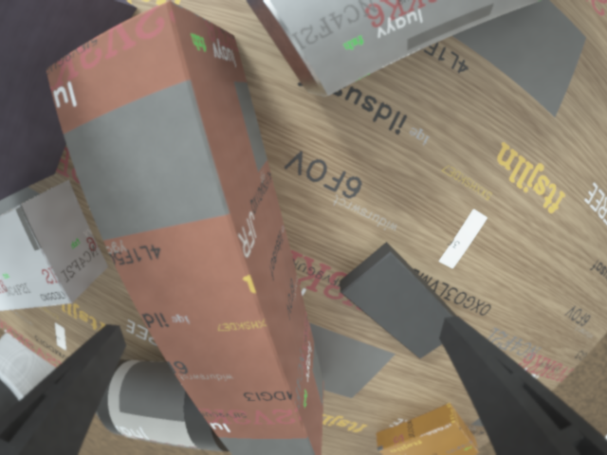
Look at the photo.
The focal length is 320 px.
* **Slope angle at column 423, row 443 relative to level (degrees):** 0
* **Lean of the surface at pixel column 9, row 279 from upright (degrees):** 90
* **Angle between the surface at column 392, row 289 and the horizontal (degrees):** 0
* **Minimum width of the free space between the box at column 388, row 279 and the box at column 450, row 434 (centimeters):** 7.6
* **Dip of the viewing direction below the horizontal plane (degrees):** 65
